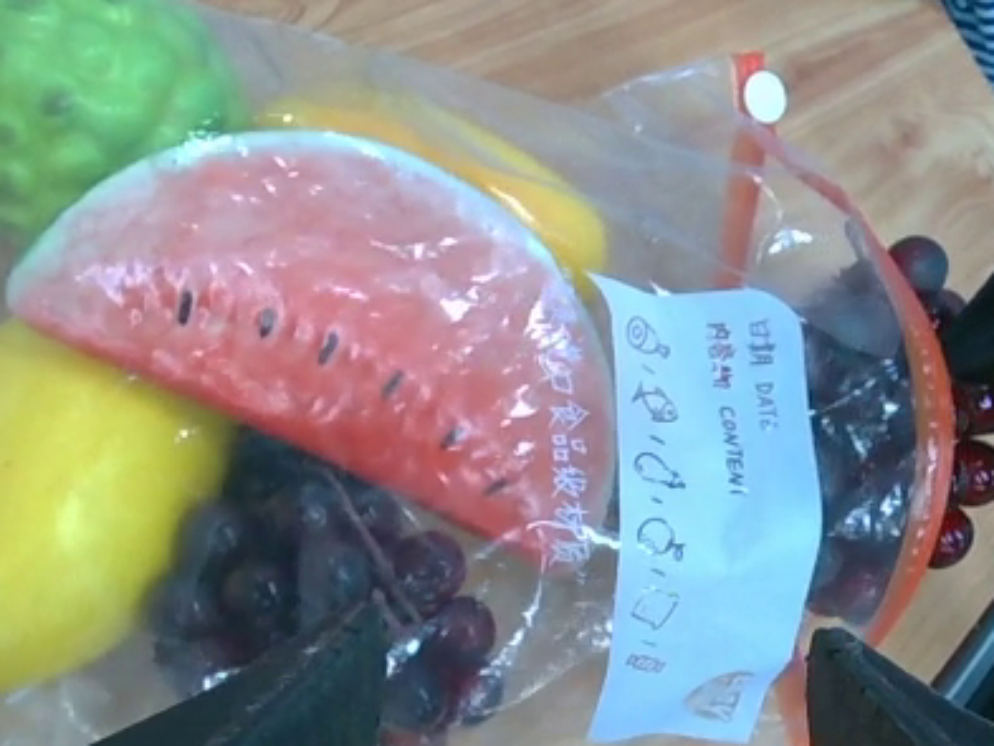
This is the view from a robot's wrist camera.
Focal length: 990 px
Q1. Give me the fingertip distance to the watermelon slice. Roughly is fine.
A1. about 136 millimeters

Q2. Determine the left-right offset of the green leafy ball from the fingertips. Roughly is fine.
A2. left: 130 millimeters

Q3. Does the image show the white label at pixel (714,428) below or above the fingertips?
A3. above

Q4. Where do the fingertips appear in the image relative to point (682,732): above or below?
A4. above

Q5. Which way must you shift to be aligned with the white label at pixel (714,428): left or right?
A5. right

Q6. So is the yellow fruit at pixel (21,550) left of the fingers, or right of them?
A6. left

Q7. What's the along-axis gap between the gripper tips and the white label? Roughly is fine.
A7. about 101 millimeters

